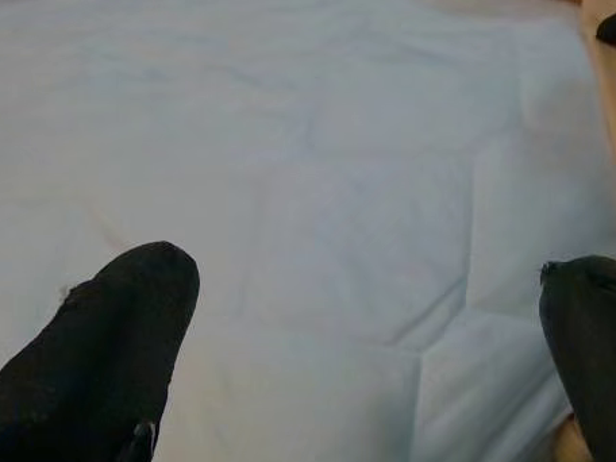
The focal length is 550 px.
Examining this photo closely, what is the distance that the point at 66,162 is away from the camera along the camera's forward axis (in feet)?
1.282

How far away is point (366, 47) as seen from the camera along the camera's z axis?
38.2 cm

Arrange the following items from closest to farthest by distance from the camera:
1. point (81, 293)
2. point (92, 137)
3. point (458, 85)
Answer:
point (81, 293), point (458, 85), point (92, 137)

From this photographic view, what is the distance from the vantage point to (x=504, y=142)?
31.9 centimetres

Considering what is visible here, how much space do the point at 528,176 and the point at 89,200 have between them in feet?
0.896

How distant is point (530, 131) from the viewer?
1.044 feet

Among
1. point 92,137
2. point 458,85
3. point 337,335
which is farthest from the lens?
point 92,137

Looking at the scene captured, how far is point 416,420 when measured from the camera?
27.7 centimetres

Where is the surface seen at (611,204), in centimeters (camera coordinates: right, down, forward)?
(16.9, -1.5, 30.4)

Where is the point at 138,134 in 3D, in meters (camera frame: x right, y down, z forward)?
(-0.119, -0.068, 0.390)

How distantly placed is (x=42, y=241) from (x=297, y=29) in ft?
0.764

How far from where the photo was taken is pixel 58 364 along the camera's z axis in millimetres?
64

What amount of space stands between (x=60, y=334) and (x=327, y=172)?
27.1 centimetres

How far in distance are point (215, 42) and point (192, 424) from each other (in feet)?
0.949

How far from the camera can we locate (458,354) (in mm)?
286

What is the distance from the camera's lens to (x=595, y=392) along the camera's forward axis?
0.265ft

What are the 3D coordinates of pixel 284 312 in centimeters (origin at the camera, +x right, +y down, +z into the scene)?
(-1.2, 4.3, 29.3)

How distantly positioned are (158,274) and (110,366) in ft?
0.073

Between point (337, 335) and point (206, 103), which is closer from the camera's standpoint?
point (337, 335)

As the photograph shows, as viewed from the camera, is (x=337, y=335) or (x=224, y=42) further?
(x=224, y=42)

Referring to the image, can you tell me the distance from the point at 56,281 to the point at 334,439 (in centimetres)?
18.9

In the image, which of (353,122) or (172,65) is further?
(172,65)

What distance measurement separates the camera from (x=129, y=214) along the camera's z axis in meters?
0.350
